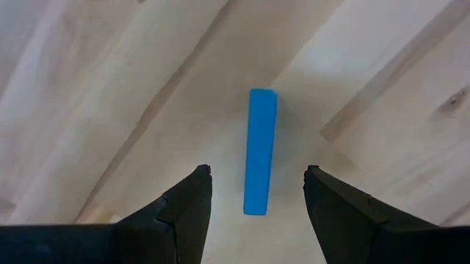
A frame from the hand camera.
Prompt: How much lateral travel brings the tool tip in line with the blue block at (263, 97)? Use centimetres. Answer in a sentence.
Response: To be in line with the blue block at (263, 97), the fingertips should slide 0.4 centimeters right.

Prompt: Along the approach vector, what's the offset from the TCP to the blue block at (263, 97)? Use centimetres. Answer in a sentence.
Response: The forward offset of the blue block at (263, 97) from the gripper's fingertips along the approach axis is 3.1 centimeters.

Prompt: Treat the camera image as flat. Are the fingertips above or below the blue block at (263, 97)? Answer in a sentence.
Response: In the camera image, the fingertips are below the blue block at (263, 97).

